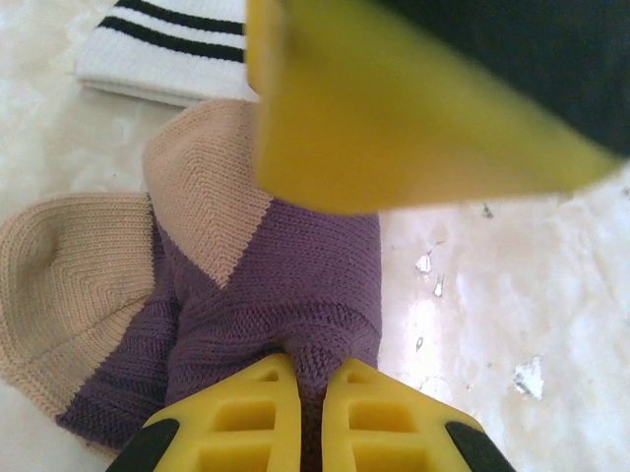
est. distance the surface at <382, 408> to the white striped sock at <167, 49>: 6 inches.
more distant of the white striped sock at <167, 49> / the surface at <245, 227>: The white striped sock at <167, 49>.
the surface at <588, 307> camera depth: 6 inches.
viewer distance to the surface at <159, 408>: 4 inches.
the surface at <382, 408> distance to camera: 3 inches.
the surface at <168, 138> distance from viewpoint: 4 inches.
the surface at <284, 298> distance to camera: 4 inches.
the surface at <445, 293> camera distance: 6 inches.
